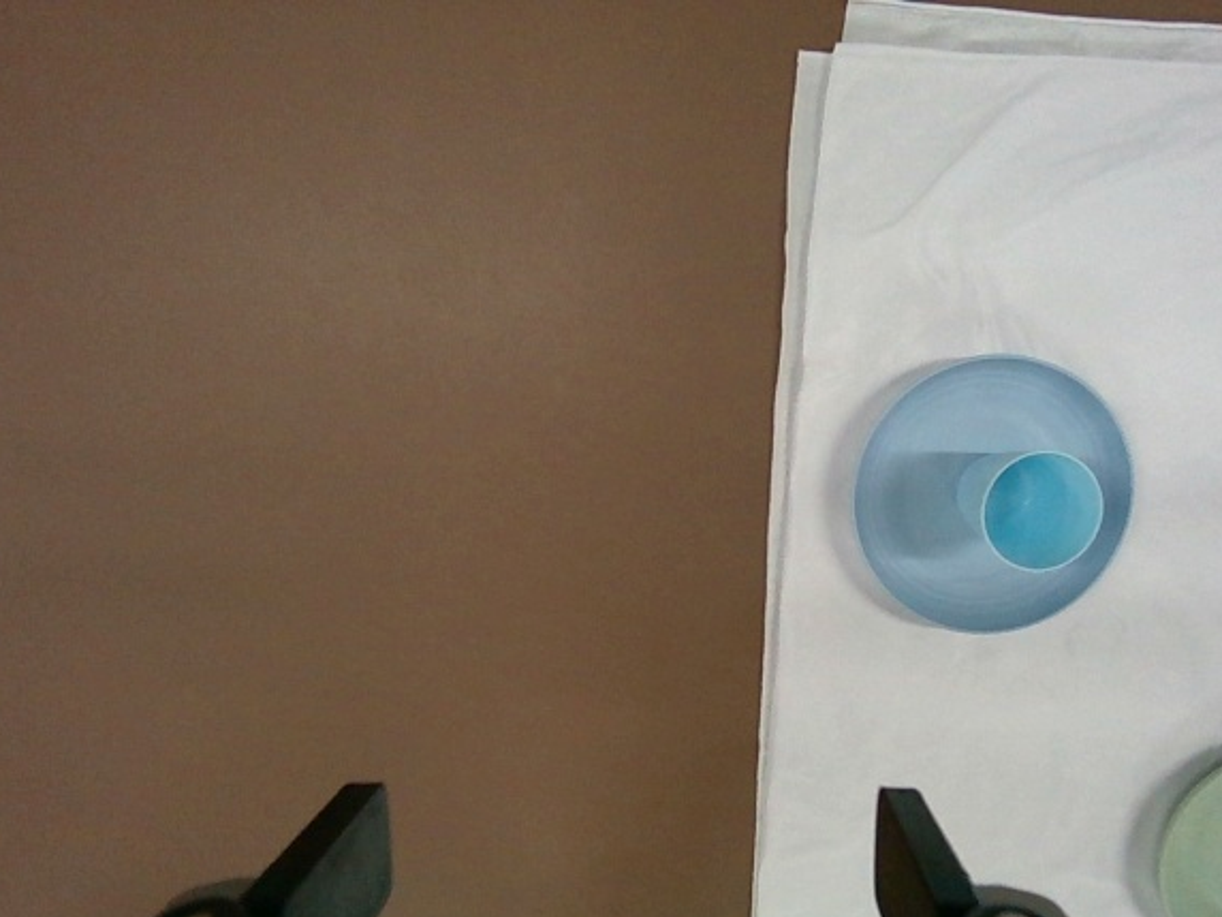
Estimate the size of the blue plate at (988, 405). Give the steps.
Physical size ~ 20.0 cm
Opposite edges: (893, 594), (1092, 394)
Size in the image = sqrt((1092 - 893)**2 + (594 - 394)**2) = 282 px
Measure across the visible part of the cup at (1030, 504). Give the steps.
Physical size ~ 8.0 cm
Opposite edges: (1030, 452), (1030, 569)
Size in the image = 569 - 452 = 117 px
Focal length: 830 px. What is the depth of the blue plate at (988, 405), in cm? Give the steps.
Distance from the camera = focal length * physical size / size in the image = 830 * 20.0 / 282 = 58.9 cm
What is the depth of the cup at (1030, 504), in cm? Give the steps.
Distance from the camera = focal length * physical size / size in the image = 830 * 8.0 / 117 = 56.8 cm
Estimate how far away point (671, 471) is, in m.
0.603
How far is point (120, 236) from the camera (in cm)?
58.0
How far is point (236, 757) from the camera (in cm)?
64.5
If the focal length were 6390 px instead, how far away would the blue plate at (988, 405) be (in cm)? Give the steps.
Distance from the camera = focal length * physical size / size in the image = 6390 * 20.0 / 282 = 453.2 cm
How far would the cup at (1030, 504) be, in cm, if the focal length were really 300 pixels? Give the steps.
Distance from the camera = focal length * physical size / size in the image = 300 * 8.0 / 117 = 20.5 cm
